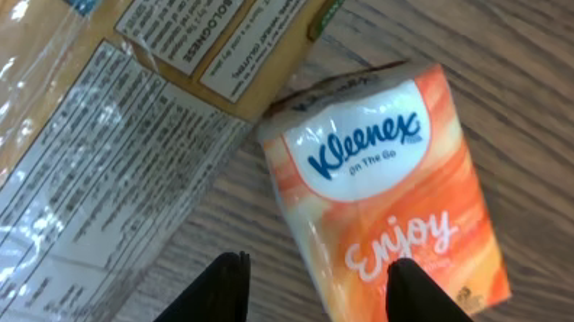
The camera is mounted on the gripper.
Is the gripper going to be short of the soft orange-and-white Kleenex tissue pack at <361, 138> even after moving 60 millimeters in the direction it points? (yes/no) No.
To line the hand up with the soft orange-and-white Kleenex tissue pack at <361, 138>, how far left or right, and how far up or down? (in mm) Right by 11 millimeters, up by 17 millimeters.
